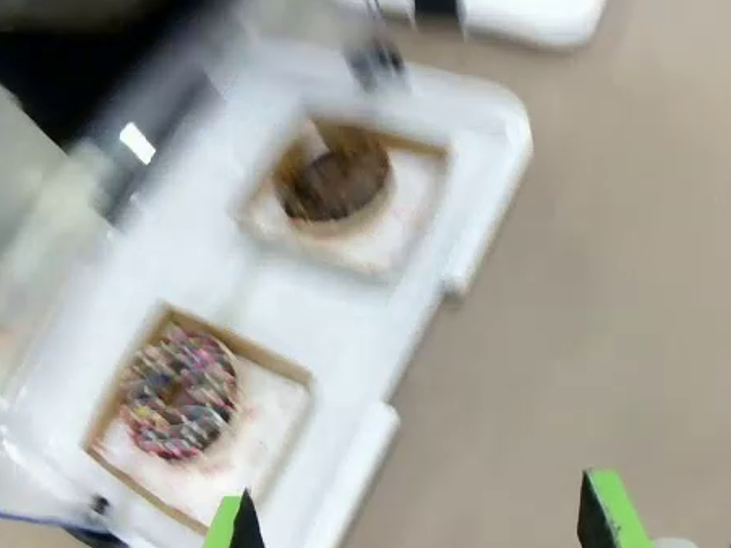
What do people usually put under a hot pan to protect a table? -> A trivet or heatproof mat
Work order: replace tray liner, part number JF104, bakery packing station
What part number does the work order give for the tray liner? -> JF104
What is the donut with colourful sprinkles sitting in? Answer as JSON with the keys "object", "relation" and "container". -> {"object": "sprinkled donut", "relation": "in", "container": "small square box"}
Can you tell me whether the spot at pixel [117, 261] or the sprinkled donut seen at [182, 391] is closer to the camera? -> The sprinkled donut seen at [182, 391]
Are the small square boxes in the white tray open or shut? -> The small square boxes are open at the top.
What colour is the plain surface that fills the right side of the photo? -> Beige or light brown
